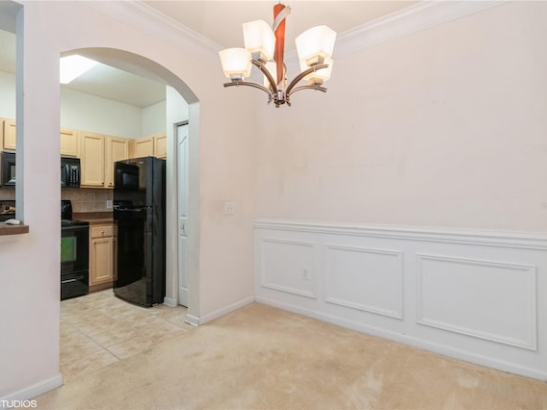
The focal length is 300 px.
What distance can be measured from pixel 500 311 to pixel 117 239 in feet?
12.6

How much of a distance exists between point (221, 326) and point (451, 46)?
9.99 feet

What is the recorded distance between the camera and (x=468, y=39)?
2.23m

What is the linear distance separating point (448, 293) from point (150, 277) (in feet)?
9.66

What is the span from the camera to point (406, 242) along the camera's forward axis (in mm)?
2473

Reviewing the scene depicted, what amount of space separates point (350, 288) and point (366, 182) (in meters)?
0.99

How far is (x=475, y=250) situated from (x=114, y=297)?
3.84m

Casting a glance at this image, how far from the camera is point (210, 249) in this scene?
2948 mm

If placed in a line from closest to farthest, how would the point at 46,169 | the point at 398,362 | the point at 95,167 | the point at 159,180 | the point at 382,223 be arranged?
the point at 46,169 < the point at 398,362 < the point at 382,223 < the point at 159,180 < the point at 95,167

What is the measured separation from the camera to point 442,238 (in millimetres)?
2307

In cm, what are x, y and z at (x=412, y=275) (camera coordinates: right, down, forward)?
(114, 58, 244)

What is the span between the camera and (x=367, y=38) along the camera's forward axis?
2656 mm

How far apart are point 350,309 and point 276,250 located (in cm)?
97

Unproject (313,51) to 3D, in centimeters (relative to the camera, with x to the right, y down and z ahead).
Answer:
(21, -82, 158)

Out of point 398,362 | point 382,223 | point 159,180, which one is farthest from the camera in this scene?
point 159,180

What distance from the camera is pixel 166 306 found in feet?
11.0

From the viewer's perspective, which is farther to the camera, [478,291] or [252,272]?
[252,272]

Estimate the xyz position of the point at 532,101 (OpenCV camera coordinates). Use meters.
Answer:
(1.73, -0.69, 2.02)

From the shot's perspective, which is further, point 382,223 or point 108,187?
point 108,187

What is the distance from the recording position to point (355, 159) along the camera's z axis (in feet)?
8.96

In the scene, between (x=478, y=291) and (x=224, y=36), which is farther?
(x=224, y=36)

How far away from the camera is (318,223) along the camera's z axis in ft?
9.71

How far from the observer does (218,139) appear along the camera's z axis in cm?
301
